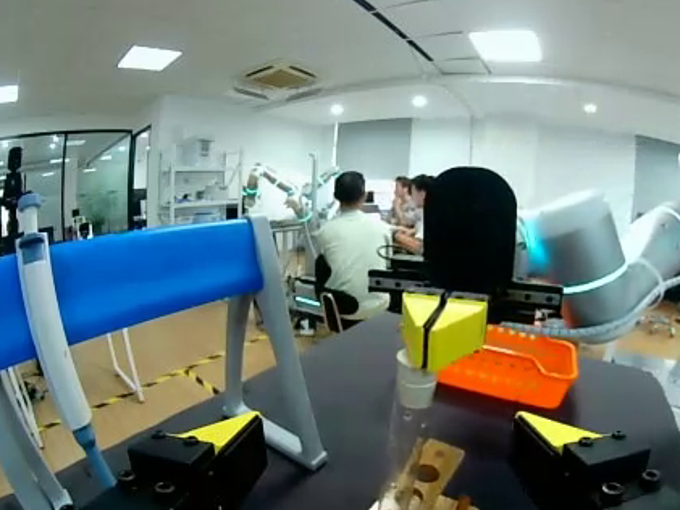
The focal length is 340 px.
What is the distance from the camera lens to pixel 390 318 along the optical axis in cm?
81.6

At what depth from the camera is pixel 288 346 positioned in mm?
329

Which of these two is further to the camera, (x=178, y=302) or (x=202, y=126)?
(x=202, y=126)

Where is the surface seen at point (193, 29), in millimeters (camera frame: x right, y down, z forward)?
(-1390, -2058, 2408)

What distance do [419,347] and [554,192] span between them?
5.339 metres

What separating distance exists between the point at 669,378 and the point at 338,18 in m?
3.767

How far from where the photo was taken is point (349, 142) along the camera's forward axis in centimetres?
634.8

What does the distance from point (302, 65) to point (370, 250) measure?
2.891m

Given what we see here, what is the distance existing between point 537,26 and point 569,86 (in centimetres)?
114.1

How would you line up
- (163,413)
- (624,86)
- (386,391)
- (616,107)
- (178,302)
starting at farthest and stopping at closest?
(616,107), (624,86), (163,413), (386,391), (178,302)

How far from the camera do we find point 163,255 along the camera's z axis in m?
0.249

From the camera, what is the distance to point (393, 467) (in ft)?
0.517

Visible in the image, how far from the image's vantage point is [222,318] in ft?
9.531

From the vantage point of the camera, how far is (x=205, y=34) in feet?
8.354

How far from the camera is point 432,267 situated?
237mm

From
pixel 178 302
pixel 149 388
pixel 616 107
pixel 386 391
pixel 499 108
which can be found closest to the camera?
pixel 178 302

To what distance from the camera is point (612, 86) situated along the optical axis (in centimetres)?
244.0

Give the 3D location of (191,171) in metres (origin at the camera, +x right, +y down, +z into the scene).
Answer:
(-2.075, -1.181, 4.362)

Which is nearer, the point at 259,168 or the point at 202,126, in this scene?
the point at 259,168

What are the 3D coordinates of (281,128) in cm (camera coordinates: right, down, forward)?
(-105.2, -221.9, 566.7)

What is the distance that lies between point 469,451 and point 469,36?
3123 millimetres

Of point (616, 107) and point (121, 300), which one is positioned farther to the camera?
point (616, 107)

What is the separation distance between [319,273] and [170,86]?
372.4cm
